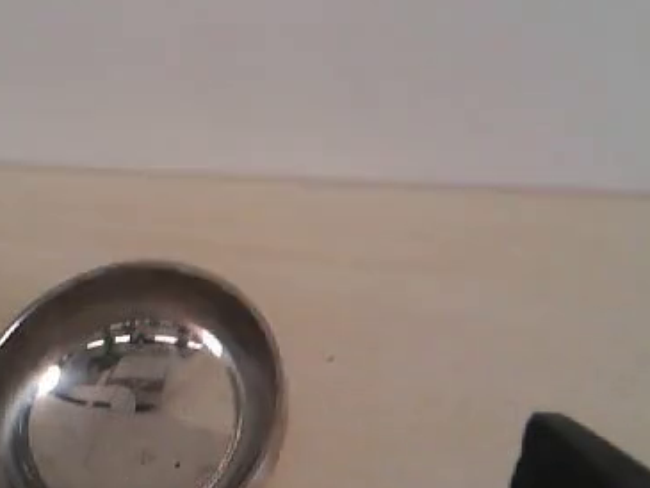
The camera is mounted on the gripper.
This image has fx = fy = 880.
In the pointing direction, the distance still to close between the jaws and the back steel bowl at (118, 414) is 0.276 metres.
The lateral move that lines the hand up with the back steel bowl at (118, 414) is 0.040 metres left.
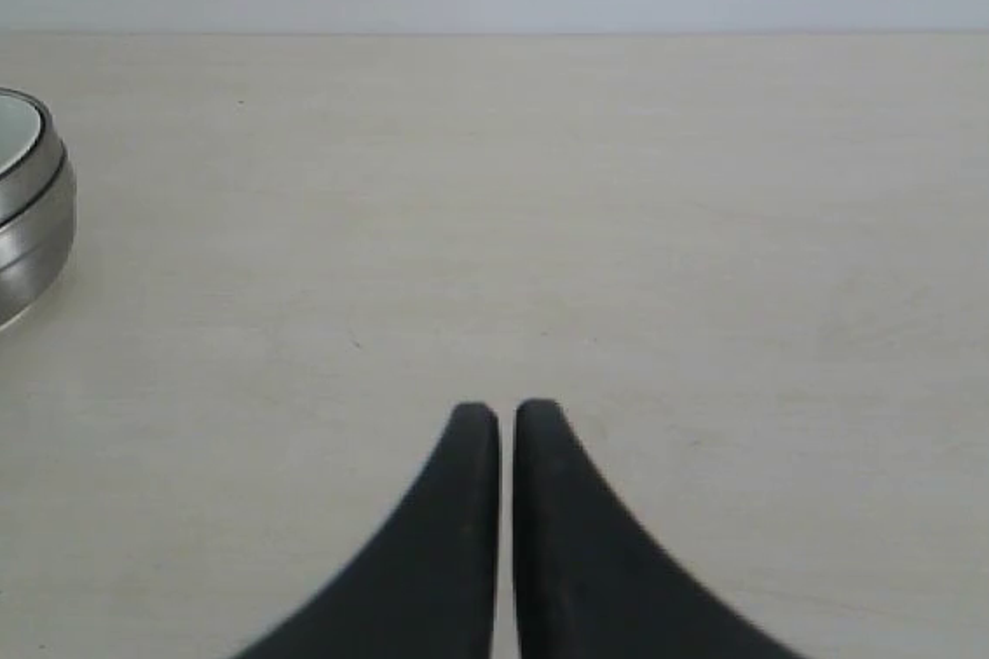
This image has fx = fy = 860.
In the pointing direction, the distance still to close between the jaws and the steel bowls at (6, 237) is 0.241 metres.
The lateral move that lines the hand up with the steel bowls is 0.208 metres left.
